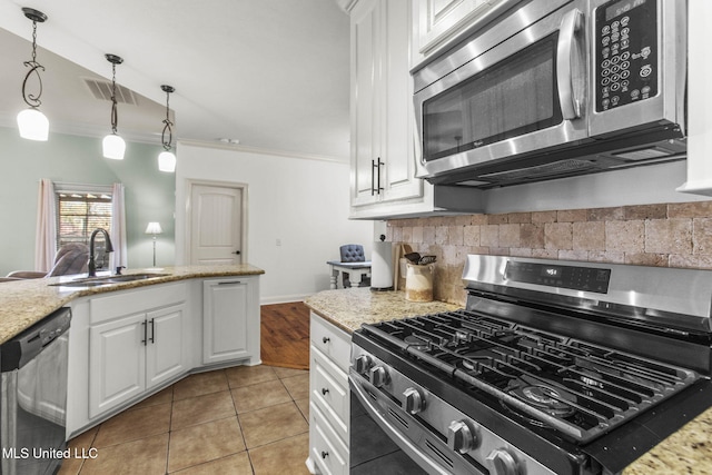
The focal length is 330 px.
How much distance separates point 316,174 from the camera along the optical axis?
6.05 metres

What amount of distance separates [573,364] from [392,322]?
1.94 ft

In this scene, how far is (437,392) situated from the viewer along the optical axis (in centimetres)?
80

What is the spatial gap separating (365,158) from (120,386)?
7.21 feet

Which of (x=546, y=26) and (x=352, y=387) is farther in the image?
(x=352, y=387)

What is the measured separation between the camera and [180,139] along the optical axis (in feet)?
16.2

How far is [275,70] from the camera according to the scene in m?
2.89

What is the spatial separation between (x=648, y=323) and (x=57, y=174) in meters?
6.61

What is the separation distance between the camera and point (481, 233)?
1539mm

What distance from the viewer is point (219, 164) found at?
5.23 meters

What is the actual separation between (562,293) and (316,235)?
5.15 meters

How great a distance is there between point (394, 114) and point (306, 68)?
1695 millimetres

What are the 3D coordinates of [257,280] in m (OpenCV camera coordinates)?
(-0.91, 0.40, 3.06)

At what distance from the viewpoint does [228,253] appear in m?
5.43

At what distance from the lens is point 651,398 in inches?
25.7

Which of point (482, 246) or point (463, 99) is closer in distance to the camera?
point (463, 99)

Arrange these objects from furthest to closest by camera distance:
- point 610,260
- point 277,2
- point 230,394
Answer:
point 230,394 → point 277,2 → point 610,260

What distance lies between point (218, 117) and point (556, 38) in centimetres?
401

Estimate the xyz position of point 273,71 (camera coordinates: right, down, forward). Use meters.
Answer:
(-0.73, -1.46, 2.91)

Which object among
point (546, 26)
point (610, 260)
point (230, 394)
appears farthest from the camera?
point (230, 394)

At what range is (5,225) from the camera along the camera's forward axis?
15.0ft

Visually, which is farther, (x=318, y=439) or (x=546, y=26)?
(x=318, y=439)

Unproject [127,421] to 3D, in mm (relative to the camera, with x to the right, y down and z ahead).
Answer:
(-1505, 1208, 2184)
